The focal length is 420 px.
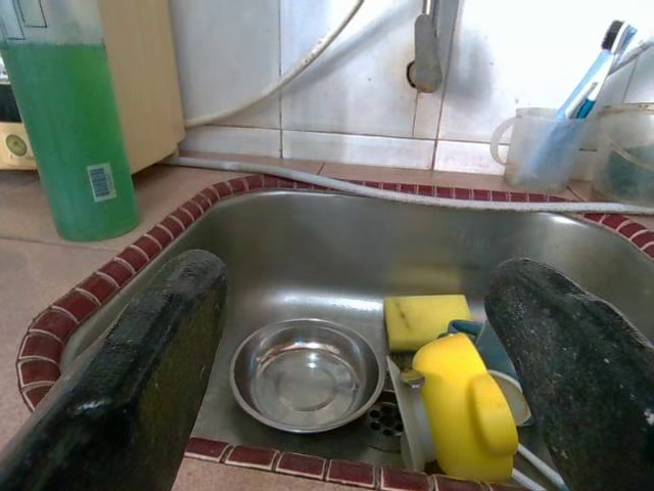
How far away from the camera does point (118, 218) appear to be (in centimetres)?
31.0

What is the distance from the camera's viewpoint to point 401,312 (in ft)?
1.489

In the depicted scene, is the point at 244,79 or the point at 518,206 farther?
the point at 244,79

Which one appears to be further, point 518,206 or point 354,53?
point 354,53

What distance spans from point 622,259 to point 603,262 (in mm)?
21

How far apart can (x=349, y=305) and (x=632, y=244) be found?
0.919ft

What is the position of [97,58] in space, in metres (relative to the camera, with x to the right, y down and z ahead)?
(-0.153, -0.122, 0.270)

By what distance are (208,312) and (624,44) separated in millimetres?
424

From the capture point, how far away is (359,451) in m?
0.333

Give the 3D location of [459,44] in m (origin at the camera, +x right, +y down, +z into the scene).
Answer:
(0.141, -0.215, 0.440)

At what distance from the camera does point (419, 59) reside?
389 millimetres

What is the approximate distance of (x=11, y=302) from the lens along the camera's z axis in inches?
9.25

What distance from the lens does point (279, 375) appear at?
1.312 feet

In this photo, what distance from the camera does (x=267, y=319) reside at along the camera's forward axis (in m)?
0.460

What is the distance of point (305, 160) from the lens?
51.7 cm

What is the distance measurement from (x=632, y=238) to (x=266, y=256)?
0.353 metres

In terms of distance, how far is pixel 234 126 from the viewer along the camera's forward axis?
51.4 centimetres

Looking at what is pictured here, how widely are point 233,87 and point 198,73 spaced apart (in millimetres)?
45

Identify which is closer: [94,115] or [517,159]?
[94,115]

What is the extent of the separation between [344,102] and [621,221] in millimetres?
311

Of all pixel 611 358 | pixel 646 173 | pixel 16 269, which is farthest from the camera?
pixel 646 173

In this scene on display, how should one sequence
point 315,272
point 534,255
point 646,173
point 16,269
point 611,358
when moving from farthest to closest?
point 315,272, point 534,255, point 646,173, point 16,269, point 611,358

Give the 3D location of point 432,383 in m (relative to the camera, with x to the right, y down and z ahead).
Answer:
(0.074, 0.099, 0.291)
